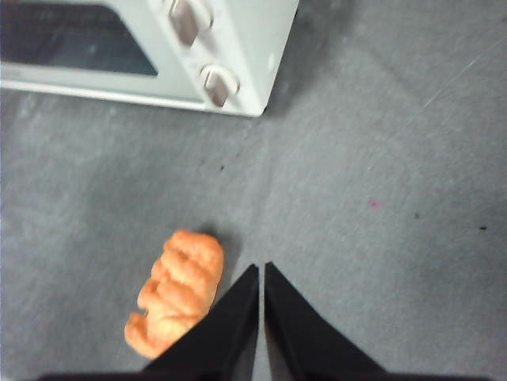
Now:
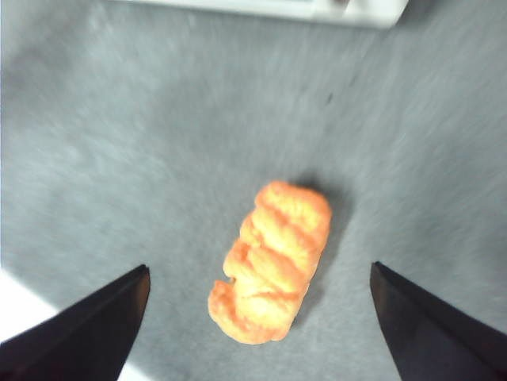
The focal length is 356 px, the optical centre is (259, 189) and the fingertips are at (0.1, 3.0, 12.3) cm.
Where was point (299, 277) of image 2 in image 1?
[197, 300]
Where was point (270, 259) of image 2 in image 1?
[174, 289]
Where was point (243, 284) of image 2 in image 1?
[153, 312]
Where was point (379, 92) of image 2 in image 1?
[256, 162]
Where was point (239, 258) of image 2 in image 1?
[149, 291]
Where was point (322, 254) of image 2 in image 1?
[218, 284]
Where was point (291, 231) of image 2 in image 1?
[190, 265]
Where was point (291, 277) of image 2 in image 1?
[191, 301]
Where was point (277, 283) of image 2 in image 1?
[180, 307]
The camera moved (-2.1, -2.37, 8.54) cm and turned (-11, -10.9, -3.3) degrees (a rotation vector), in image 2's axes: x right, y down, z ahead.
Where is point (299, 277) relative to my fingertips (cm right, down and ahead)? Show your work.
Match in image 1: (197, 300)
Lens distortion: small
With the camera's turn undone = (197, 300) rotated by (11, 10.9, 3.3) degrees = (263, 226)
Shift in y = 226 − 277 = -51 px
Pixels from centre = 226 − 189 = 37 px
Depth = (focal length × move down − pixels from centre × move ahead) / shift = (356 × (-2.37) − 37 × 8.54) / (-51) = (-843.72 − 315.98) / (-51) = -1159.7 / (-51) = 22.7 cm
Right of the camera = (x − centre x) × depth / focal length = (299 − 259) × 22.7 / 356 = 2.6 cm
Down from the camera = (y − centre y) × depth / focal length = (277 − 189) × 22.7 / 356 = 5.6 cm
From the fingertips = (right, down, depth) − fingertips = (2.6, 5.6, 22.7) − (0.1, 3.0, 12.3) = (2.5, 2.6, 10.4) cm
If I closed now, would that point be between the fingertips? no
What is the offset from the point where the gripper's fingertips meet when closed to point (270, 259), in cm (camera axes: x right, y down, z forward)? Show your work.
Match in image 1: (174, 289)
Lens distortion: small
With the camera's turn undone = (174, 289) rotated by (11, 10.9, 3.3) degrees = (242, 214)
Shift in y = 214 − 259 = -45 px
Pixels from centre = 214 − 189 = 25 px
Depth = (focal length × move down − pixels from centre × move ahead) / shift = (356 × (-2.37) − 25 × 8.54) / (-45) = (-843.72 − 213.5) / (-45) = -1057.22 / (-45) = 23.5 cm
Right of the camera = (x − centre x) × depth / focal length = (270 − 259) × 23.5 / 356 = 0.7 cm
Down from the camera = (y − centre y) × depth / focal length = (259 − 189) × 23.5 / 356 = 4.6 cm
From the fingertips = (right, down, depth) − fingertips = (0.7, 4.6, 23.5) − (0.1, 3.0, 12.3) = (0.6, 1.6, 11.2) cm
If I closed now, would that point be between the fingertips? no
